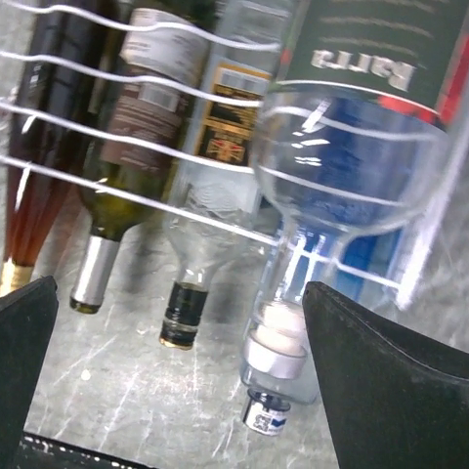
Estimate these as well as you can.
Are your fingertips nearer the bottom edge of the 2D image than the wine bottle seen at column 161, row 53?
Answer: Yes
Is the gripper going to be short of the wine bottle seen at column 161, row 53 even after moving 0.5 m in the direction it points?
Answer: No
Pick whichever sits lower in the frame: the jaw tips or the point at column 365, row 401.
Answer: The point at column 365, row 401
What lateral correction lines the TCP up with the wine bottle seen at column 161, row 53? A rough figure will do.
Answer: Left by 0.02 m
